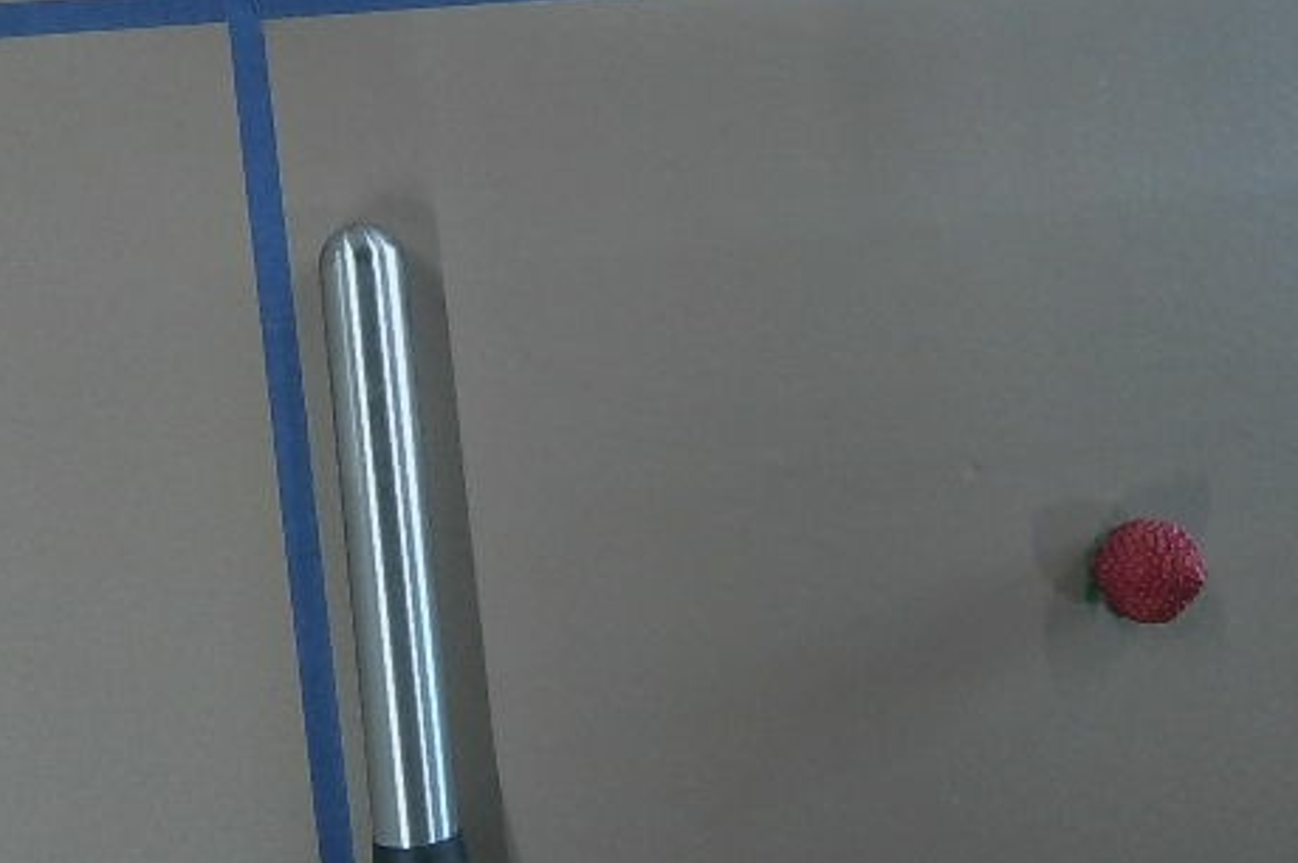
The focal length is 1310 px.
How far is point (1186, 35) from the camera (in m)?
0.415
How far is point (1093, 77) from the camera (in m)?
0.412
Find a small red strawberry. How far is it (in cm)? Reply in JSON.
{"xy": [1147, 571], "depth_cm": 39.1}
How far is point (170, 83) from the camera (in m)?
0.376
